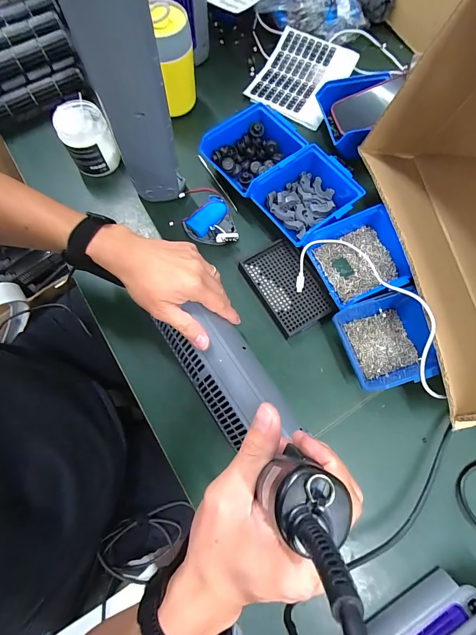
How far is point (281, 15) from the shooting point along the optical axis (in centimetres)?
60.8

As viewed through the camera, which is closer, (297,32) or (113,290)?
(113,290)

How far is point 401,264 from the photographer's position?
46.4 cm

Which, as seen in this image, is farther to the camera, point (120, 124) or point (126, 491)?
point (126, 491)

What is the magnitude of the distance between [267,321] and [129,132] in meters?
0.325

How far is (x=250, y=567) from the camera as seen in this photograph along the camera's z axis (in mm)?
174

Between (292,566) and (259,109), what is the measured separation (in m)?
0.586

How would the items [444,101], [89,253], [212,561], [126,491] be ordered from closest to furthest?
1. [212,561]
2. [89,253]
3. [444,101]
4. [126,491]

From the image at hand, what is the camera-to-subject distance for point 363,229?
18.67 inches

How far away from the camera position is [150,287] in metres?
0.336

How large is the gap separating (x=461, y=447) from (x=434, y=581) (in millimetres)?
160

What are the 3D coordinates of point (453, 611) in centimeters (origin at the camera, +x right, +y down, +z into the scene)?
(23.7, 32.3, 33.5)

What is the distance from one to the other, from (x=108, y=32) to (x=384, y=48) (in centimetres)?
59.3

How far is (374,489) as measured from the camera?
0.396 m

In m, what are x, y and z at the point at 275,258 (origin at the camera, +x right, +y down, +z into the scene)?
(0.058, -0.092, 0.473)

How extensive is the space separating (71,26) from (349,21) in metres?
0.585

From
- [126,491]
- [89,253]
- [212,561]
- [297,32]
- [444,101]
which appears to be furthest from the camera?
[297,32]

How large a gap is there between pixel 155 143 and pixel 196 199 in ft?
0.371

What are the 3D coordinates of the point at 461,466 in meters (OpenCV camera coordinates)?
(0.298, 0.198, 0.407)

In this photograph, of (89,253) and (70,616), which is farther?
(70,616)

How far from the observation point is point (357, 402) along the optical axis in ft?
1.385

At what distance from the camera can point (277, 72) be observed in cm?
61.2

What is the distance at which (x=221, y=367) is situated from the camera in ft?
1.145
